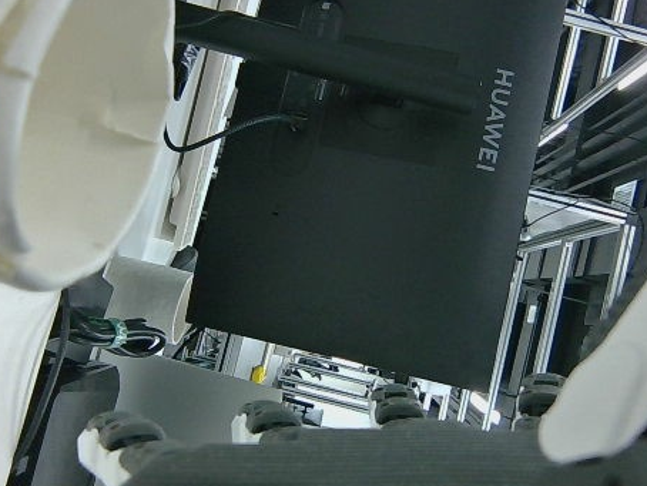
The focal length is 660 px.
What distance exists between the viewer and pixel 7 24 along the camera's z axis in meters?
0.12

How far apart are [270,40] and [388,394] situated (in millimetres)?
462

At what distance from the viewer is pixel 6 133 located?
11.5 centimetres

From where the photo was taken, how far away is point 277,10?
2.299 feet

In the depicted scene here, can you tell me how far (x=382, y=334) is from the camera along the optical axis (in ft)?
2.12

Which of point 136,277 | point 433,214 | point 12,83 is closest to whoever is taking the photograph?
point 12,83

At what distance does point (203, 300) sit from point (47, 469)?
20.7 cm

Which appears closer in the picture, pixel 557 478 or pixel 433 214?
pixel 557 478

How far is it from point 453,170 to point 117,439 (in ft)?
1.73

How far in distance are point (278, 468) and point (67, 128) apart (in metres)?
0.13

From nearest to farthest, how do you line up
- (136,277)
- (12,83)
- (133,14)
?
(12,83), (133,14), (136,277)

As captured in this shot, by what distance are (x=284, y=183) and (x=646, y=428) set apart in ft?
1.98

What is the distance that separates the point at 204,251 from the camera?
0.68m

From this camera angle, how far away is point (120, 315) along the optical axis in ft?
2.25

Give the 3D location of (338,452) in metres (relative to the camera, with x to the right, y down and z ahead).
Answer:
(0.002, 0.033, 0.102)

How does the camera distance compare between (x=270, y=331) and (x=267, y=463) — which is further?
(x=270, y=331)

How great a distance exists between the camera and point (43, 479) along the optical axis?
0.55 m

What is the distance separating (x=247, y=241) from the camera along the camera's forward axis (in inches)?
26.43

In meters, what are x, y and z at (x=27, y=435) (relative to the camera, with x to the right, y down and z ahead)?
(-0.200, 0.130, 0.453)

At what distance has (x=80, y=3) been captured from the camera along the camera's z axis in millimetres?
170

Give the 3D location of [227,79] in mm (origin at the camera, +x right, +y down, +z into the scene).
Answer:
(-138, -235, 958)

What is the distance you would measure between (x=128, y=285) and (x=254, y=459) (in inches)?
24.91
